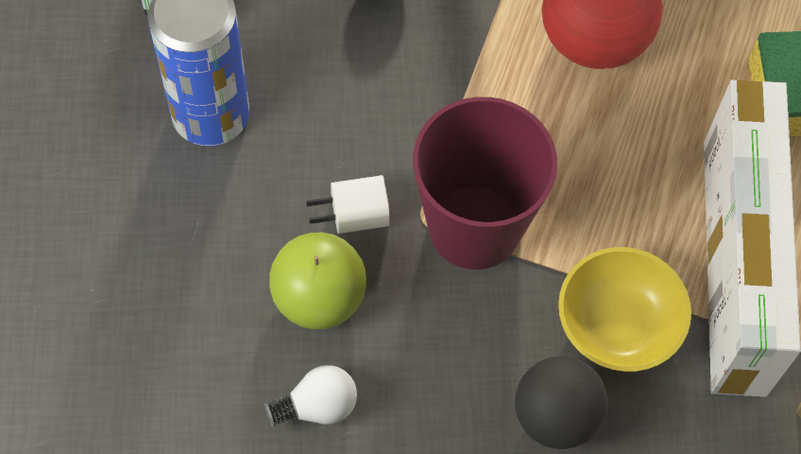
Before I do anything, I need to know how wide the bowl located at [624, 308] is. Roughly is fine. Approx. 83mm
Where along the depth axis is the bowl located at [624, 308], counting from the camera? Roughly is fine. Approx. 1017mm
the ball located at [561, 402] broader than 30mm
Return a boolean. True
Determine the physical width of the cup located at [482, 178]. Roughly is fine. Approx. 85mm
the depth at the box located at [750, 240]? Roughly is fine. Approx. 947mm
